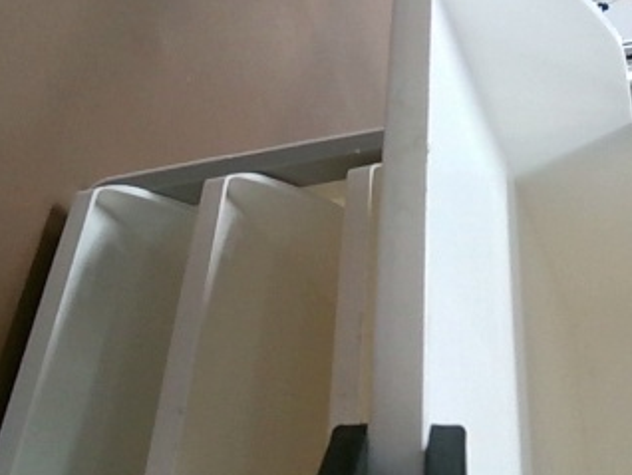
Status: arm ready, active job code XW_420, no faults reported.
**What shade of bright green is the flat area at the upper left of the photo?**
It isn't green; that area is brown.

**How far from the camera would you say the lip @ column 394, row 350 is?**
6.4 inches

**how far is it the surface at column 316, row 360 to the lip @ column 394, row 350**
7.8 inches

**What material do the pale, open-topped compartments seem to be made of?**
Probably plastic

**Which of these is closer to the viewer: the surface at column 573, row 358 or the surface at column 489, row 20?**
the surface at column 489, row 20

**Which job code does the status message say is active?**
XW_420

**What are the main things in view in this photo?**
White drawers or bins, a brown surface, black gripper tips

